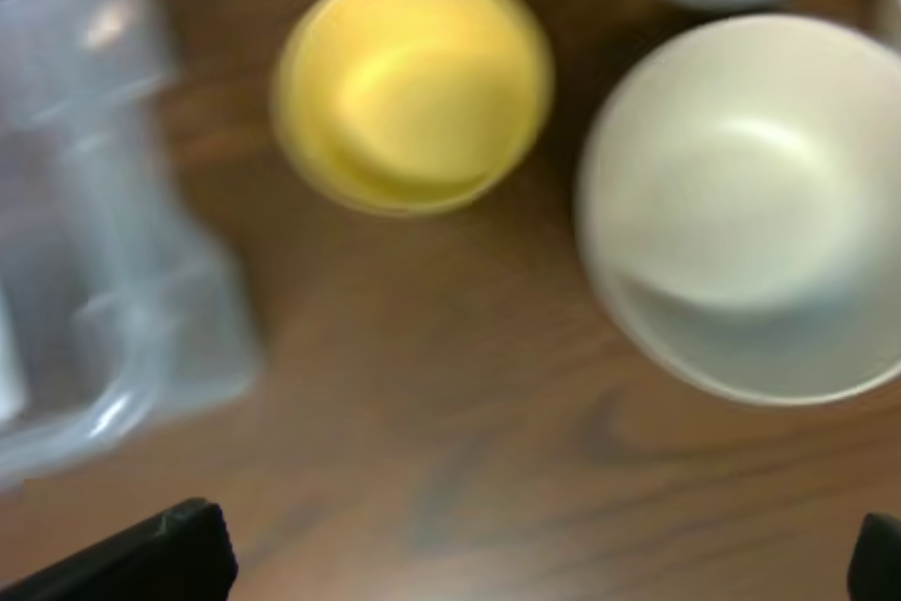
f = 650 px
Would moving the gripper 22 in in its pointing direction leave it still before the yellow bowl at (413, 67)? (yes/no)
=> no
With a tolerance of 2 in, is the gripper pointed at the yellow bowl? (yes/no)
=> no
